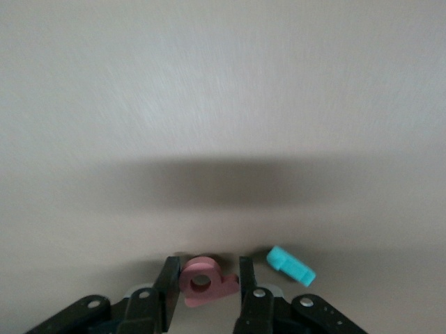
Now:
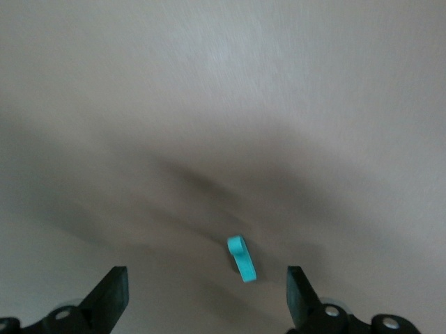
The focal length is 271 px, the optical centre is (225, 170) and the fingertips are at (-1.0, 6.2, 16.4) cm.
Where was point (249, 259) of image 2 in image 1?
[299, 263]
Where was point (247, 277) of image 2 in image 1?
[306, 281]
